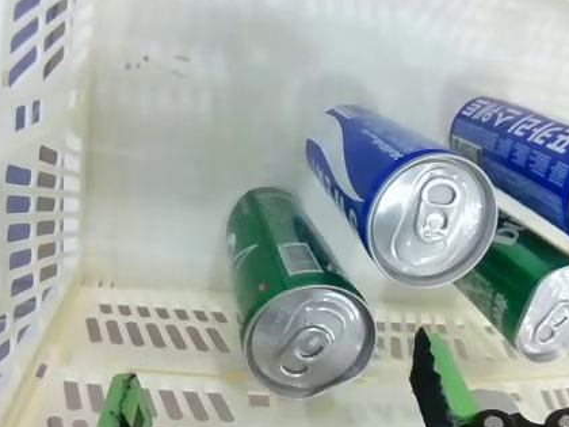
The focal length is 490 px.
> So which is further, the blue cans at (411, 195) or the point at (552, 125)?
point at (552, 125)
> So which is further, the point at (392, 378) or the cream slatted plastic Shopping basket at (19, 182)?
point at (392, 378)
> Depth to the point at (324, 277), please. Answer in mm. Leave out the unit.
178
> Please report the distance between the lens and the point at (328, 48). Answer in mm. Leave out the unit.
276
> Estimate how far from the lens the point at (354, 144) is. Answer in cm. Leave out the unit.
21.1
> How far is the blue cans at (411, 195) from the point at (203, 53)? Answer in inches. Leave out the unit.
6.2
